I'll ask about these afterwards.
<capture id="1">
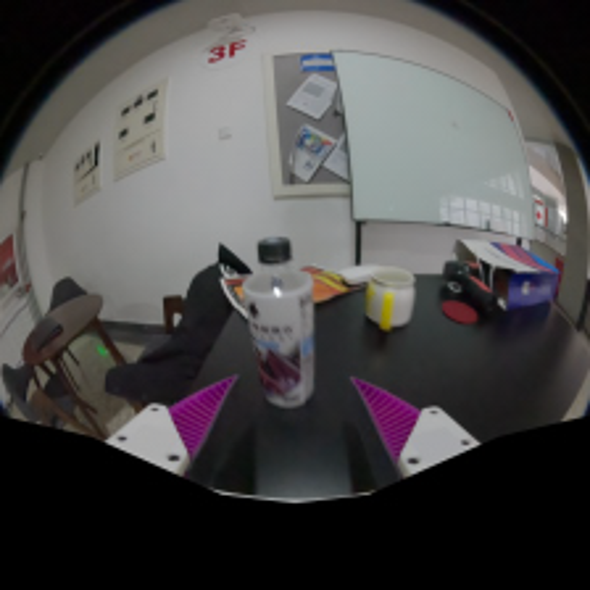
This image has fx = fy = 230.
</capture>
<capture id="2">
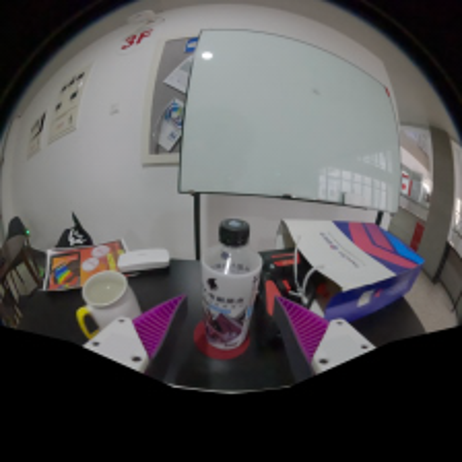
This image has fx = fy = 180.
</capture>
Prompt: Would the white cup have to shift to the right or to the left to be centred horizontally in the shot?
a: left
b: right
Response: b

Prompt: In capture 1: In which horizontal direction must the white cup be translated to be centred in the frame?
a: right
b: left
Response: b

